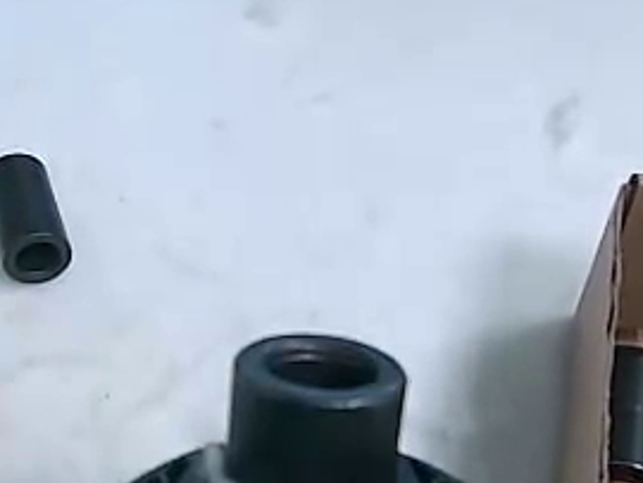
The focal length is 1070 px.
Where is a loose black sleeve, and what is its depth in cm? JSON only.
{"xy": [29, 222], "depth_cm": 27.1}
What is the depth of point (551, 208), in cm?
32.2
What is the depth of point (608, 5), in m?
0.400
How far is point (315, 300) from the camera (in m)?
0.288
